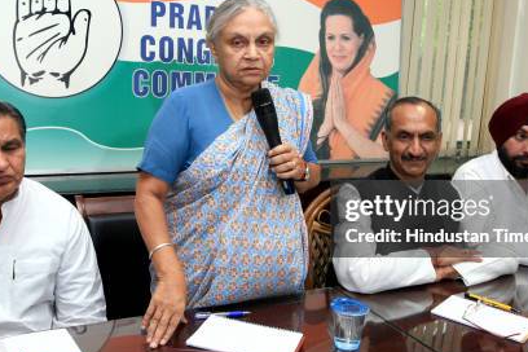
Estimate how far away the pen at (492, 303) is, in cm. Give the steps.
Edges: (464, 293), (515, 310)
Actual span across the line of sight: about 13.8 cm
Apparent span = sqrt((515 - 464)^2 + (310 - 293)^2) = 54 px
Focal length: about 530 px
Depth = focal length * actual span / apparent span = 530 * 13.8 / 54 = 135.4 cm
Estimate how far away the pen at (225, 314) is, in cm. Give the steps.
Edges: (194, 316), (250, 313)
Actual span across the line of sight: about 13.1 cm
Apparent span = sqrt((250 - 194)^2 + (316 - 313)^2) = 56 px
Depth = focal length * actual span / apparent span = 530 * 13.1 / 56 = 124.0 cm
